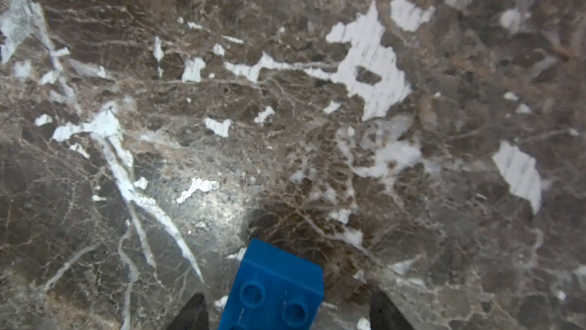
Projected onto the approach axis, the distance from the fingertips to the blue lego comes to 8 millimetres.
